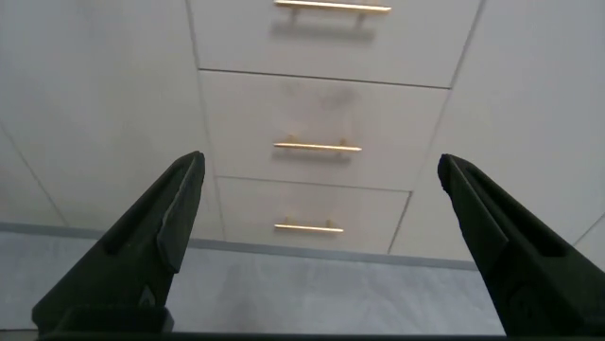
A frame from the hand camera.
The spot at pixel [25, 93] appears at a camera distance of 54.5 cm.
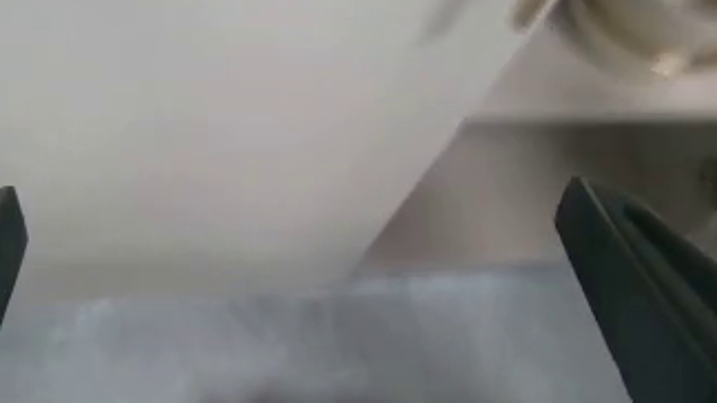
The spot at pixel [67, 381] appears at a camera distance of 69.9 cm.
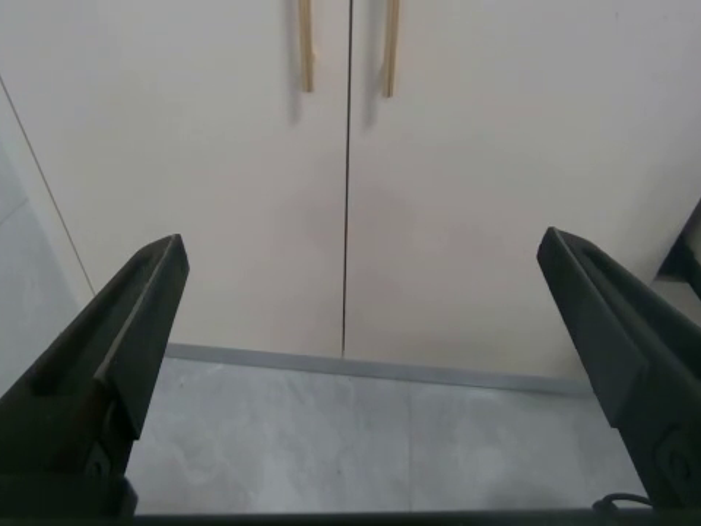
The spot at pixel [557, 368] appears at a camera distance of 74.3 cm.
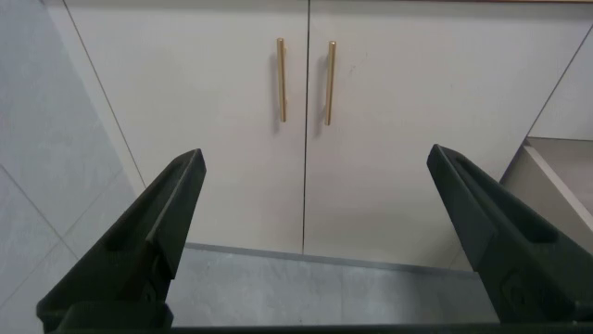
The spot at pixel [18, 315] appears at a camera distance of 46.8 cm.
